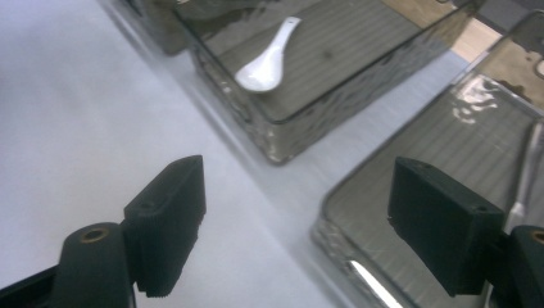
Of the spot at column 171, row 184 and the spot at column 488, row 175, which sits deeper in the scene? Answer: the spot at column 488, row 175
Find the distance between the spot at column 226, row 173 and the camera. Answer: 9.9 inches
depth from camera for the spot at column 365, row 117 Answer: 10.9 inches
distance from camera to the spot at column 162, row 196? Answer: 2.8 inches
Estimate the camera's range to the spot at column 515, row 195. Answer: 9.4 inches
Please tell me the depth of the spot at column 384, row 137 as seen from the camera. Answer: 10.5 inches
